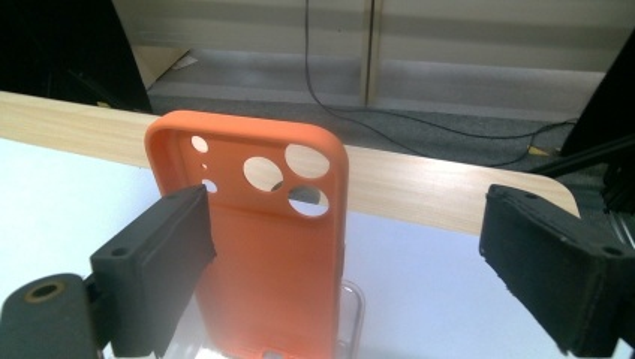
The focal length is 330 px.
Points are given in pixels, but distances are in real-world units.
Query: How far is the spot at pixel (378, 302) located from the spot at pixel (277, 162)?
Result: 14.4 cm
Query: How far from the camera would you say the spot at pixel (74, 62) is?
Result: 123.7 cm
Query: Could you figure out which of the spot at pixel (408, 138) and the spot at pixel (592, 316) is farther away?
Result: The spot at pixel (408, 138)
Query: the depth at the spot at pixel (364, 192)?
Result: 31.1 cm
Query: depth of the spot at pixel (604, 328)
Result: 6.3 cm
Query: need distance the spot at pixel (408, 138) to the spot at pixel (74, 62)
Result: 137.5 cm
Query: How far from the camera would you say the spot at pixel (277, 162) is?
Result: 11.9 cm
